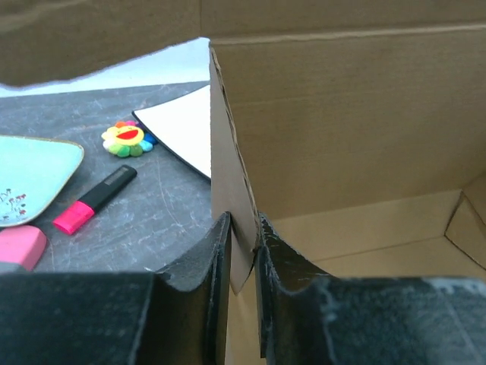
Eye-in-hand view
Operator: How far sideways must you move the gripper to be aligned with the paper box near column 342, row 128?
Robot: 0.062 m right
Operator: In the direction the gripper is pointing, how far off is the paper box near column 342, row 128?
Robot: 0.065 m
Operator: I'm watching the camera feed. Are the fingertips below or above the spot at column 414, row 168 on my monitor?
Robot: below
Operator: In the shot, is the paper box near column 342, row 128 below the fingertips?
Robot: no
